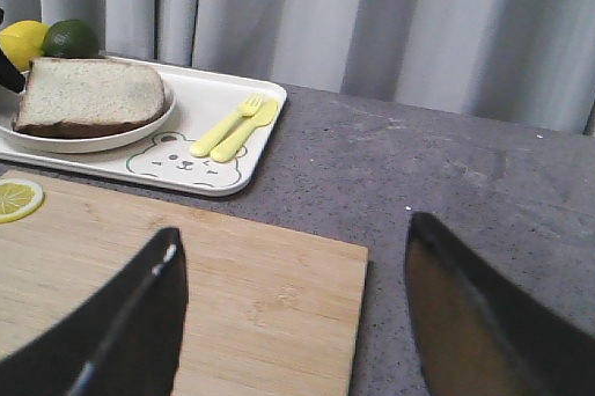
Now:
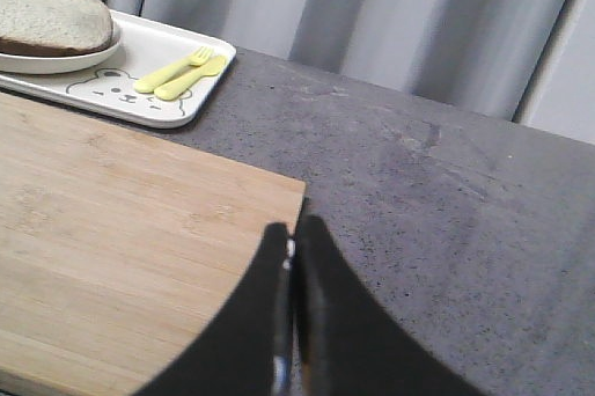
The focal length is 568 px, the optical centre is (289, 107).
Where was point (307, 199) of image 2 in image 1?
[371, 264]
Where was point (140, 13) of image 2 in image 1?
[191, 61]
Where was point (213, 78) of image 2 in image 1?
[266, 127]
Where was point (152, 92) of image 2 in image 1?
[208, 154]
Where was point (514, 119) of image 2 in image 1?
[587, 131]
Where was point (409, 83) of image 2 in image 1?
[468, 103]
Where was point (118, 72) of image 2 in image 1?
[174, 135]
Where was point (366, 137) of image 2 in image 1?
[427, 176]
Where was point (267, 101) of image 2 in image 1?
[323, 146]
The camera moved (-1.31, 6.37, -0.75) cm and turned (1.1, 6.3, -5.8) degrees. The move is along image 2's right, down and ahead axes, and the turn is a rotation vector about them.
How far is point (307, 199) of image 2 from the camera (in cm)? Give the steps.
Same point in image 1: (371, 264)
Lens distortion: small
Corrected for the turn = (371, 264) rotated by (-1.1, -6.3, 5.8) degrees = (292, 279)
Parallax in y = 279 − 199 = 80 px
Pixels from centre = 279 − 107 = 172 px
Depth = (focal length × move down − pixels from centre × move ahead) / parallax = (568 × 6.37 − 172 × (-0.75)) / 80 = (3618.16 − (-129)) / 80 = 3747.16 / 80 = 46.8 cm
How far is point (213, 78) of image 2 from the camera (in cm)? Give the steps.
Same point in image 1: (266, 127)
Lens distortion: small
Corrected for the turn = (266, 127) rotated by (-1.1, -6.3, 5.8) degrees = (200, 133)
Parallax in y = 133 − 78 = 55 px
Pixels from centre = 133 − 107 = 26 px
Depth = (focal length × move down − pixels from centre × move ahead) / parallax = (568 × 6.37 − 26 × (-0.75)) / 55 = (3618.16 − (-19.5)) / 55 = 3637.66 / 55 = 66.1 cm
